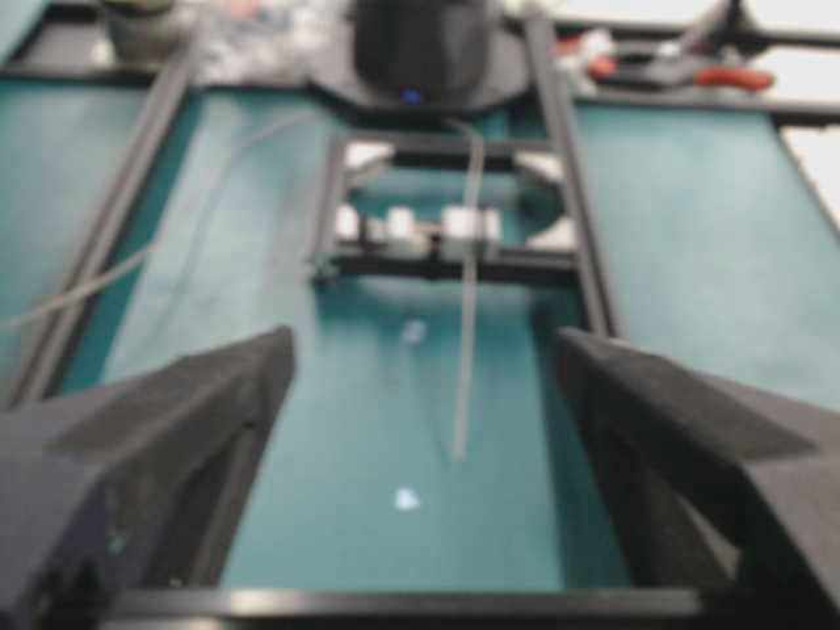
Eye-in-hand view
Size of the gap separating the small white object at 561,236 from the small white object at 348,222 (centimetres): 10.3 centimeters
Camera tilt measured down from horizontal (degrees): 41 degrees
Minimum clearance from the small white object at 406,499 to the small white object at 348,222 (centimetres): 16.1 centimeters
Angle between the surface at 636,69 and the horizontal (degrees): 8 degrees
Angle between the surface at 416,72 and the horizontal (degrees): 88 degrees
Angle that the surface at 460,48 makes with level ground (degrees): 88 degrees
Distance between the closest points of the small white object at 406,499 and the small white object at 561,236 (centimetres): 17.7 centimeters
